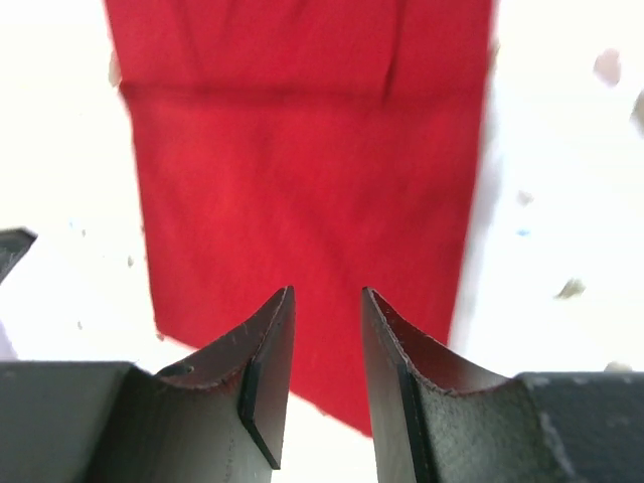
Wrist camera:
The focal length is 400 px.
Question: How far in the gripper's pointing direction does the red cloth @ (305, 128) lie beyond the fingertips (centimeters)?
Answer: 10

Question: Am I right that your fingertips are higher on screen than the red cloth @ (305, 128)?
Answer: no

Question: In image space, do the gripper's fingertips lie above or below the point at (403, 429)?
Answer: above

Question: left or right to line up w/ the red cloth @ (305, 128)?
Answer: left

